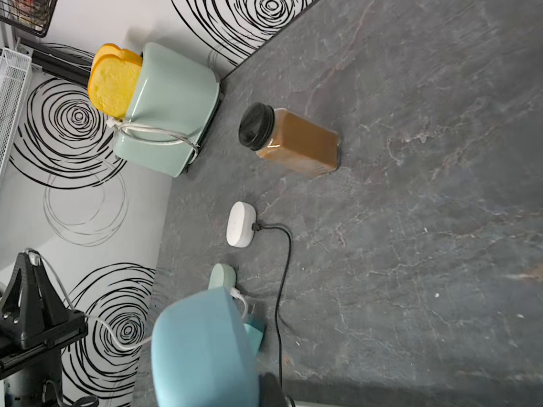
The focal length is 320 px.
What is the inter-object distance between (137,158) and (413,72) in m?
0.556

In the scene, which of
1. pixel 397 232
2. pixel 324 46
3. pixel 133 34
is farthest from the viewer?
pixel 133 34

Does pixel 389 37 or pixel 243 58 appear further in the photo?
pixel 243 58

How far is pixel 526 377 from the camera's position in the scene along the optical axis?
0.218 metres

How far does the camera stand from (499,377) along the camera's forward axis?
225 mm

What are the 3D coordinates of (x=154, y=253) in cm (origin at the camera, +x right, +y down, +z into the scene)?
(-30.6, 12.0, 80.0)

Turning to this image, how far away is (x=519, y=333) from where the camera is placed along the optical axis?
22.7 centimetres

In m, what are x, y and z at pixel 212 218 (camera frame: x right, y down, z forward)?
(-0.107, 0.024, 0.557)

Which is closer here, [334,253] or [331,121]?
[334,253]

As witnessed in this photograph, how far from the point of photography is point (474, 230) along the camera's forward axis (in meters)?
0.266

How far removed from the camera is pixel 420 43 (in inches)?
14.42

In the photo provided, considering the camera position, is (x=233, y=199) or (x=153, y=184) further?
(x=153, y=184)

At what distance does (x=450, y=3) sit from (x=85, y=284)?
79.8 centimetres

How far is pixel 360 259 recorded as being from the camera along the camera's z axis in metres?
0.324

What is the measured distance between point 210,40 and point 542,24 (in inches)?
19.51

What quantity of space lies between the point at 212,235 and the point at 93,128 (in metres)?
0.458

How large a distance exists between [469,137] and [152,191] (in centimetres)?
71.0

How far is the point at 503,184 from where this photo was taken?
265mm

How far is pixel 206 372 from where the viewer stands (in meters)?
0.077

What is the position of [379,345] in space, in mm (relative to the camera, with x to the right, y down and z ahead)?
(86, 108, 282)

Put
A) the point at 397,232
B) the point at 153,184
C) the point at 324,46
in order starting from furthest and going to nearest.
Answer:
the point at 153,184 → the point at 324,46 → the point at 397,232

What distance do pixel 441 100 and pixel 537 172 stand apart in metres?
0.105

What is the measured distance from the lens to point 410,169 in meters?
0.323
